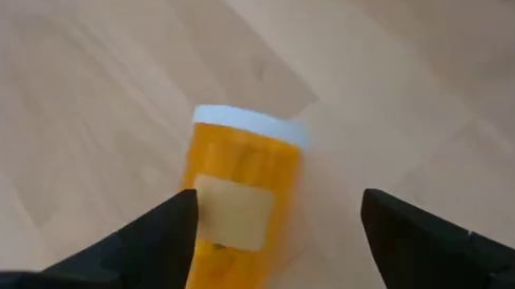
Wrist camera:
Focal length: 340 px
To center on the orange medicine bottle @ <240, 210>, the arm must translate left.
